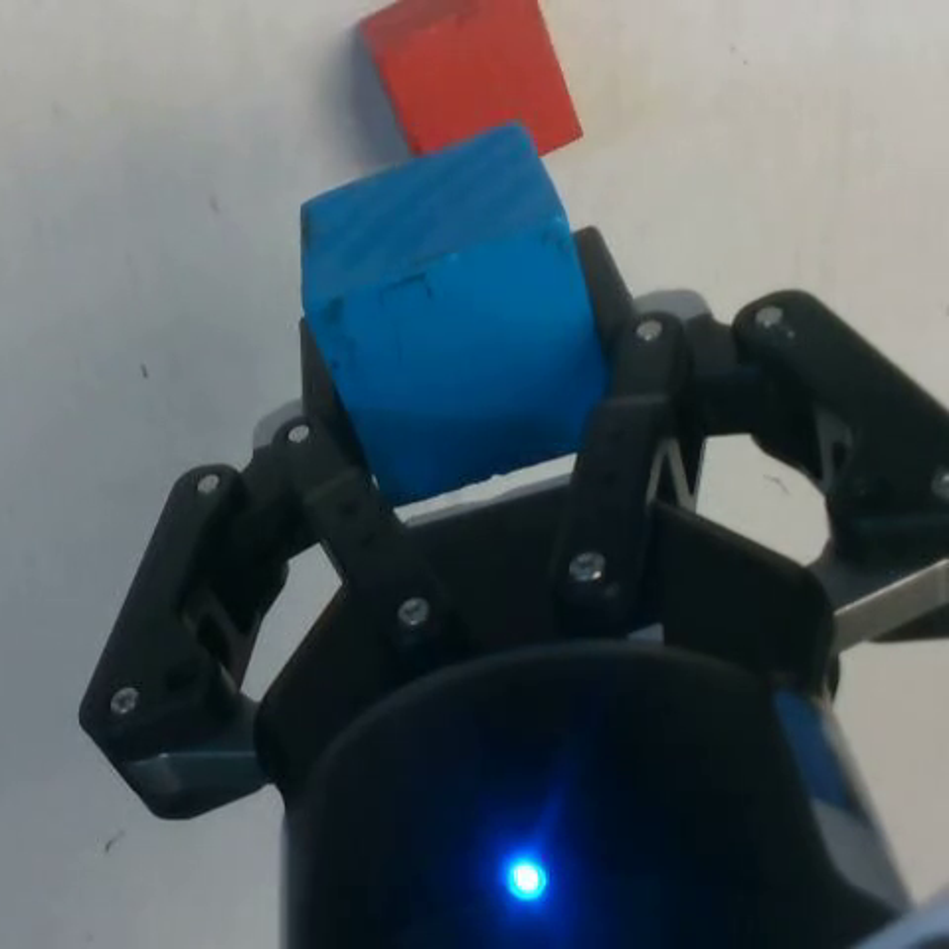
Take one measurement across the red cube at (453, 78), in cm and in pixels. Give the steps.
Real size ≈ 5.4 cm
Endpoints: (380, 78), (564, 78)
Size in the image = 564 − 380 = 184 px
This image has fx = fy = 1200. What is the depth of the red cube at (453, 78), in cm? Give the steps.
Distance from the camera = focal length × real size ÷ size in the image = 1200 × 5.4 ÷ 184 = 35.2 cm
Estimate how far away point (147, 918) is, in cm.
60.3
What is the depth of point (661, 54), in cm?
40.1
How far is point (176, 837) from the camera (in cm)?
57.6
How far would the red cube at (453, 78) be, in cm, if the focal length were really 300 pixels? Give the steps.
Distance from the camera = focal length × real size ÷ size in the image = 300 × 5.4 ÷ 184 = 8.8 cm
